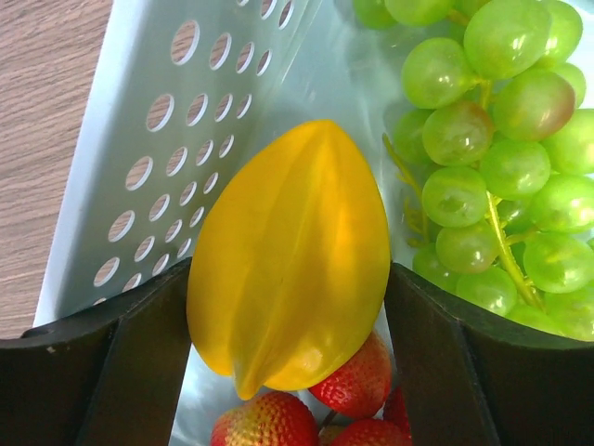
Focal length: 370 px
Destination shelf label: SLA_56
Operator: Right or left: which way to slide the gripper toward the basket located at column 176, row 129?
Robot: left
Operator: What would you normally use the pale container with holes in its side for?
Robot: It is normally used for holding and storing small items.
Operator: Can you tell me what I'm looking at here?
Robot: Two dark gripper fingers are around a ridged yellow-orange fruit-shaped object at a pale basket with green grapes and red strawberries, beside a wood-grain surface.
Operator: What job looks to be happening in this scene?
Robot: Moving fruit into or out of a basket
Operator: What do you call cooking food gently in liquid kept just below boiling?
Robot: Simmering
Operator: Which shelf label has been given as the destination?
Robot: The destination shelf label is SLA_56.
